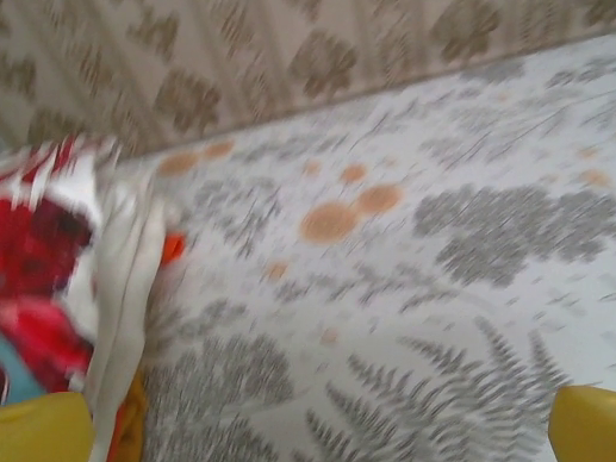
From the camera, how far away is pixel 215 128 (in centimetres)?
49.4

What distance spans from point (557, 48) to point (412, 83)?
136 millimetres

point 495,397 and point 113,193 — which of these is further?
point 113,193

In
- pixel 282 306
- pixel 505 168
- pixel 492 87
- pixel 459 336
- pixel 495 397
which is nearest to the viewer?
pixel 495 397

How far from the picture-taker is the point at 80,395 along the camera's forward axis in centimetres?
9.2

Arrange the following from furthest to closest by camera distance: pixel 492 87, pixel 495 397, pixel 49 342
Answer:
pixel 492 87, pixel 495 397, pixel 49 342

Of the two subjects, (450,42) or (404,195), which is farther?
(450,42)

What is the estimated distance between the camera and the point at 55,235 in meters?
0.234

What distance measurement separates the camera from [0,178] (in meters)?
0.272

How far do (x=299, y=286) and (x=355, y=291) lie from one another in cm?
3.7

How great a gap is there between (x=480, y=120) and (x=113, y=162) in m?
0.279

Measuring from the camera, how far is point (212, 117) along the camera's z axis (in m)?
0.485

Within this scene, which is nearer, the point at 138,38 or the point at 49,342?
the point at 49,342

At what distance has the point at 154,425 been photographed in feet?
0.824

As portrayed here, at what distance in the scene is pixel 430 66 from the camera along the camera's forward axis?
0.470 m

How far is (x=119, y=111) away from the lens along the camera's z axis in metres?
0.470

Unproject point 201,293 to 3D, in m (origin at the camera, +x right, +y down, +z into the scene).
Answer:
(-0.071, 0.042, 0.313)

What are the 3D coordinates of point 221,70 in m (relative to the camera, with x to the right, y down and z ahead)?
(-0.084, -0.155, 0.453)

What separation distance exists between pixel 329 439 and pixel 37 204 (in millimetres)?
196

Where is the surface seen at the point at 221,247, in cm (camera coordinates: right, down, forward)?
(-6.4, 1.2, 34.1)

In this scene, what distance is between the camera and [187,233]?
361 mm

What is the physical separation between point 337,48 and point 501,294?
0.972ft

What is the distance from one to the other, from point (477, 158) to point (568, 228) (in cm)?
8.9
